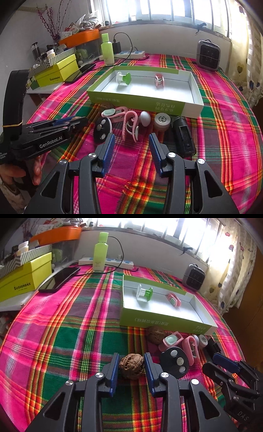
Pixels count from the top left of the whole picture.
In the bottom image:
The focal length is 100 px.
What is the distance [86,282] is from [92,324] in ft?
0.551

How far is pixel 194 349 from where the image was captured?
0.147 metres

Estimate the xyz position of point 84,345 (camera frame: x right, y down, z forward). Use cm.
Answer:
(-6.5, 2.1, 13.1)

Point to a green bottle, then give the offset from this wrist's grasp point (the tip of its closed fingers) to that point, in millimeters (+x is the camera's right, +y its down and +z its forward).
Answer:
(100, 252), offset (-103, -294, 127)

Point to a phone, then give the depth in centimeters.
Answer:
(61, 279), 21.7 centimeters

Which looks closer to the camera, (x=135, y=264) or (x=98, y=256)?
(x=98, y=256)

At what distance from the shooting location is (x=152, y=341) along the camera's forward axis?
0.491 feet

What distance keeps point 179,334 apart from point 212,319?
0.150 m

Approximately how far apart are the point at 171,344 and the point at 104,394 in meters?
0.110

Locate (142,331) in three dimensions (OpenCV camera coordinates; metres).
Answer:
(0.019, 0.002, 0.169)

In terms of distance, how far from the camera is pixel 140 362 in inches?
4.12

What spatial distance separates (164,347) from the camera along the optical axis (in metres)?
0.142

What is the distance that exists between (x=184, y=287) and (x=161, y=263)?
258 millimetres

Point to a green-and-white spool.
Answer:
[145, 294]

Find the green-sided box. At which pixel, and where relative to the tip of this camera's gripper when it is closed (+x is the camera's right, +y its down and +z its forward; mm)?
(164, 323), offset (57, -46, 36)

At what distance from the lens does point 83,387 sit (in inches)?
2.51

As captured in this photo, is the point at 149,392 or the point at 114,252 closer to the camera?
the point at 149,392

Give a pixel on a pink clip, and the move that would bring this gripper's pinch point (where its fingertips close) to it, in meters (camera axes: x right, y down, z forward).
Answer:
[174, 300], offset (0.115, -0.115, 0.116)

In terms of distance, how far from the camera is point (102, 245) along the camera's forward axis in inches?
9.49

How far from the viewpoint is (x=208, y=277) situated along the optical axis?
0.555 m

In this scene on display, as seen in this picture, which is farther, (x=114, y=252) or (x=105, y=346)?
(x=114, y=252)

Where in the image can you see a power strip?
(107, 262)

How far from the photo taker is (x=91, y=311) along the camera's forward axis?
17.5 centimetres
